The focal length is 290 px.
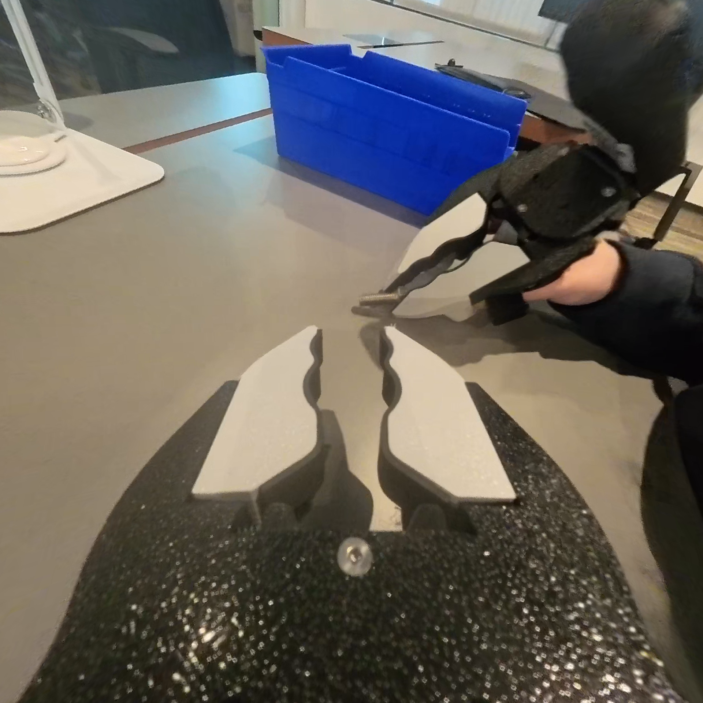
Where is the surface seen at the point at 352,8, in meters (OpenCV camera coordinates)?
(0.013, -3.485, 2.998)

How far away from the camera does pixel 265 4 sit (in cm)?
300.3

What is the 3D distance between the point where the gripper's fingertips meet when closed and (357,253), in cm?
17.3

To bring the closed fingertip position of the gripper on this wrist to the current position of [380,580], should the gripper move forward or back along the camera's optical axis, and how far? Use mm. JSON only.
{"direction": "back", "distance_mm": 97}

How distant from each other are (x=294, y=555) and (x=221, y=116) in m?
0.60

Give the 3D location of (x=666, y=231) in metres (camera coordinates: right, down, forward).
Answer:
(2.144, -0.817, 2.009)

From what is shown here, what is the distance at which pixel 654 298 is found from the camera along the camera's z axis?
0.720 ft

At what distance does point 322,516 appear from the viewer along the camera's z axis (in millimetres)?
146

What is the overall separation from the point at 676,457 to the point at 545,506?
0.24 m

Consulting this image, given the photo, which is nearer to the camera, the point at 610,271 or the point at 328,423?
the point at 328,423

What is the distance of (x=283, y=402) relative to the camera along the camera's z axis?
86mm

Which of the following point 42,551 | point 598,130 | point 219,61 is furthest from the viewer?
point 219,61

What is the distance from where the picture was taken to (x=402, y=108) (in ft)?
0.98

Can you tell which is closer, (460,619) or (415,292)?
(460,619)

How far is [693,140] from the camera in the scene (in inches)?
110.75

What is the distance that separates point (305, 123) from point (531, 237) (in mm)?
310

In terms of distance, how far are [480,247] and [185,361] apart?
207 millimetres

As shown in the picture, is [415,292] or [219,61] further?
[219,61]

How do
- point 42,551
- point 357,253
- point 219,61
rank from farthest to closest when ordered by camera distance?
point 219,61 > point 357,253 > point 42,551

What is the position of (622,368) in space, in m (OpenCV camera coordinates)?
(0.235, 0.015, 0.256)

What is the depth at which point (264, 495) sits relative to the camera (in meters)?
0.06

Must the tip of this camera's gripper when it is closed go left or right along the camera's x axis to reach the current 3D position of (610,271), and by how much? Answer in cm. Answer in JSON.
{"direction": "right", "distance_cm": 19.1}

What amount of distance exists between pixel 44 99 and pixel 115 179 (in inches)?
5.02

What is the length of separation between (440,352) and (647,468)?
0.15 meters

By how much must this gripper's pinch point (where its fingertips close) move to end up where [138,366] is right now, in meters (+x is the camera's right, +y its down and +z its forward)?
(-0.129, 0.018, 0.034)

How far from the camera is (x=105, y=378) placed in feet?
0.56

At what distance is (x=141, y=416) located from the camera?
161 millimetres
